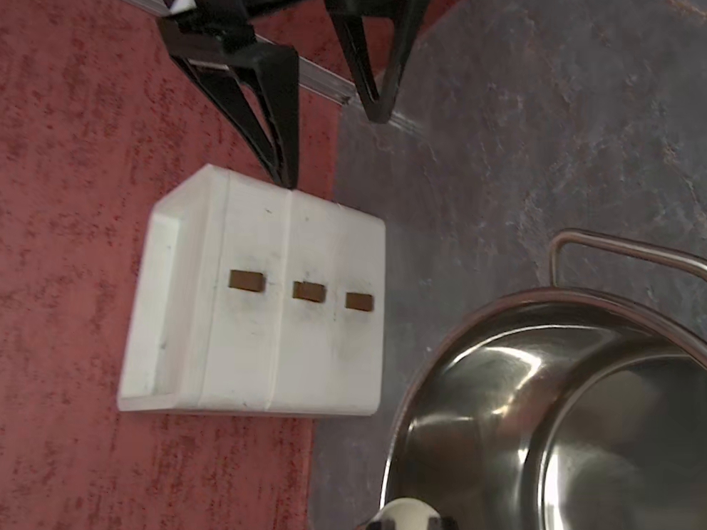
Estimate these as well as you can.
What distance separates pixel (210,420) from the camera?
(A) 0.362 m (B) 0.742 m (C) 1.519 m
(B) 0.742 m
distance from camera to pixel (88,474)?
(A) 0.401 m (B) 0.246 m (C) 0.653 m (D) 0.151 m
(C) 0.653 m
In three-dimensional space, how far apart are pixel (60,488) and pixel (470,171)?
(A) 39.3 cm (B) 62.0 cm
(B) 62.0 cm
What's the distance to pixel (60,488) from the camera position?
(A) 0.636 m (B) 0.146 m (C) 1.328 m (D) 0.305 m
(A) 0.636 m
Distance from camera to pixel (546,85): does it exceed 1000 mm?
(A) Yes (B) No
(B) No
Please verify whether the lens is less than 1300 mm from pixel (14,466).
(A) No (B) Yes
(B) Yes
